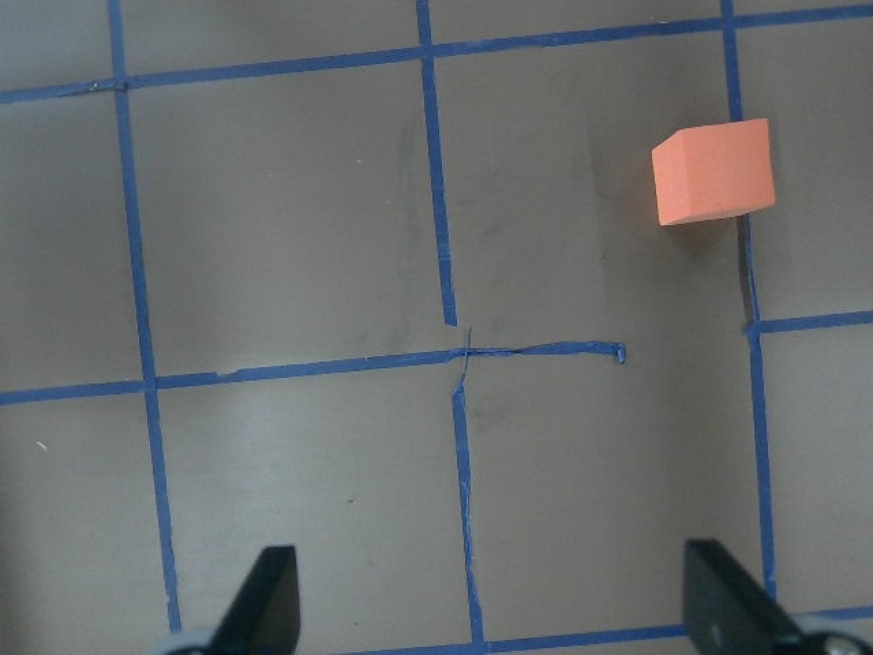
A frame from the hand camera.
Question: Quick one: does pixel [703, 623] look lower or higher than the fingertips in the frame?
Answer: lower

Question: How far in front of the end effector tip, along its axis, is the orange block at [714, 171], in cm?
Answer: 29.3

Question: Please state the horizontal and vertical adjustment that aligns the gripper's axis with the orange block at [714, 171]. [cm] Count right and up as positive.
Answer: 17.5, 13.8

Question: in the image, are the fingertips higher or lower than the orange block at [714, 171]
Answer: lower

